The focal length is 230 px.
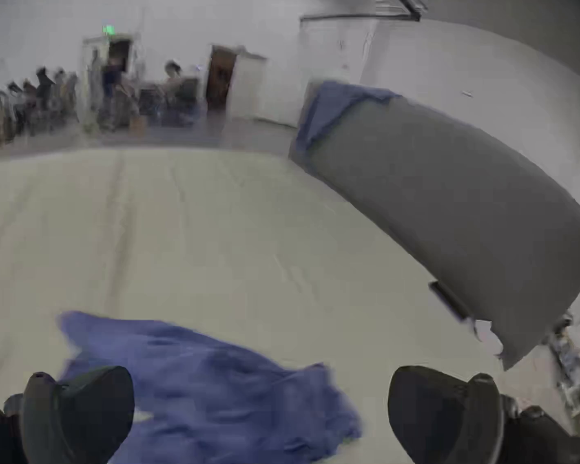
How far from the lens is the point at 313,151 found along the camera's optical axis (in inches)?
46.78

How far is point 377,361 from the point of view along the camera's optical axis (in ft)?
1.26

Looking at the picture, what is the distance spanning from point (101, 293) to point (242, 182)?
68.5 cm

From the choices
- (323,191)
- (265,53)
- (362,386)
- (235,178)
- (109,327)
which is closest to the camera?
(109,327)

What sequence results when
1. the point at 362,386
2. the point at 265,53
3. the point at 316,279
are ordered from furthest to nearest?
the point at 265,53
the point at 316,279
the point at 362,386

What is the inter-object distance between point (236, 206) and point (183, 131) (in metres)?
4.00

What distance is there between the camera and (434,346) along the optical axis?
460mm

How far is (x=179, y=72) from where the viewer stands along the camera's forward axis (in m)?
3.66

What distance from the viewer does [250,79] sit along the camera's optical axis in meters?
6.03

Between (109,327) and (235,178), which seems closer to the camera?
(109,327)

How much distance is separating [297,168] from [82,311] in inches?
48.92

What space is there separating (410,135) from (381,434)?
885 mm

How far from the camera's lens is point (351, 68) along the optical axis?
6407 millimetres

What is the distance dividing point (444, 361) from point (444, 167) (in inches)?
23.03

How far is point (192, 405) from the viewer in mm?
209

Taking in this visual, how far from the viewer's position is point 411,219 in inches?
30.62

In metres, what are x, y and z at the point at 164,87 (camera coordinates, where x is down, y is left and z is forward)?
(-2.802, 2.204, 3.403)

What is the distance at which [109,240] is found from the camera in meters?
0.40

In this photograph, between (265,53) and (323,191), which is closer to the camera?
(323,191)

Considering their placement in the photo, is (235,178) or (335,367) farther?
(235,178)

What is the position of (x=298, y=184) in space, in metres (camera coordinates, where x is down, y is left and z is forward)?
(-0.218, -0.043, 1.067)

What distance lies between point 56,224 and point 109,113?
364.7cm

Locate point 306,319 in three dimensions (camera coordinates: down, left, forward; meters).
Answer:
(0.165, -0.033, 0.421)
